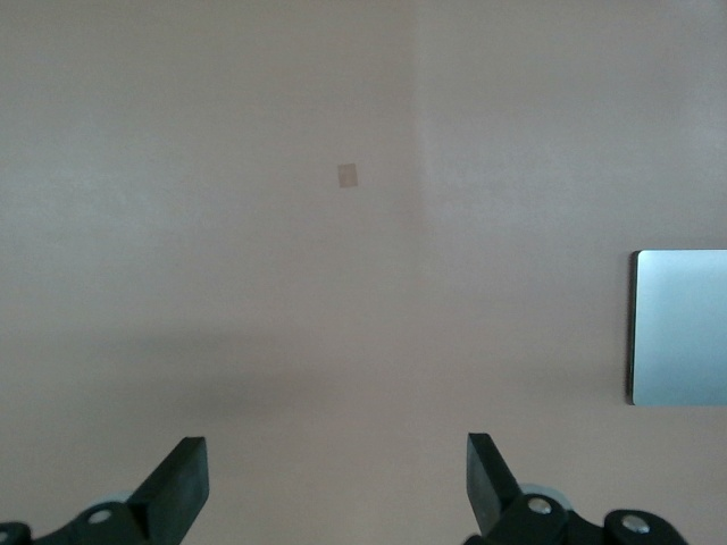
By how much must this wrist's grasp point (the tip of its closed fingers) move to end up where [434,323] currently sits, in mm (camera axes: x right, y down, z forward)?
(100, -2, 421)

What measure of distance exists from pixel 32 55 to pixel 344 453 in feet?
2.147

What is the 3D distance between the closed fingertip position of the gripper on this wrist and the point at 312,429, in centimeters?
45.5

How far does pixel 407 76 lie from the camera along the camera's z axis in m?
0.564

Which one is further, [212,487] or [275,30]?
[212,487]

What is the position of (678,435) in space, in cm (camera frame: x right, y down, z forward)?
(42.9, 21.8, 60.0)

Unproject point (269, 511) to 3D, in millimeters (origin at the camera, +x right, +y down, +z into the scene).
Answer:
(-133, 320, 598)

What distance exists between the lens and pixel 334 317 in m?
0.583

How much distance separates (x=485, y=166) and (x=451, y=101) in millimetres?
94

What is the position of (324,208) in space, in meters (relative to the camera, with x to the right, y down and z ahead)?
(-0.056, -0.090, 0.573)

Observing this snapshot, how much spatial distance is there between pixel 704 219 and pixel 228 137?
63.7cm

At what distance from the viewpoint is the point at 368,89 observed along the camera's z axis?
564mm

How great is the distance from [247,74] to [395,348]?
0.404m

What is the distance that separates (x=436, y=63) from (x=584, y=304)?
37.3 centimetres

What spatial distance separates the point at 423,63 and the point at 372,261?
10.38 inches

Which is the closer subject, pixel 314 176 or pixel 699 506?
pixel 314 176

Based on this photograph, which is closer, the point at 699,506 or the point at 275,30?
the point at 275,30

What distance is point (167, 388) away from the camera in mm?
585

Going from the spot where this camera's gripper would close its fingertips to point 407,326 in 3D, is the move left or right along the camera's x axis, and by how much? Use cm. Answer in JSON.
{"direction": "right", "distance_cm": 6.4}

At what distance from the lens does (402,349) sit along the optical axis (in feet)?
1.925

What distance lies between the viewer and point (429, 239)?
578 millimetres

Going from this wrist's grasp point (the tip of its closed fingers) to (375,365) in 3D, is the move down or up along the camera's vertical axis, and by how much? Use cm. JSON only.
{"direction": "down", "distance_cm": 5.5}

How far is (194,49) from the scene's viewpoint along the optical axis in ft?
1.829

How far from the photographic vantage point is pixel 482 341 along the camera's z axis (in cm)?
58.8

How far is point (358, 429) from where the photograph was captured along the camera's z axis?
593 millimetres
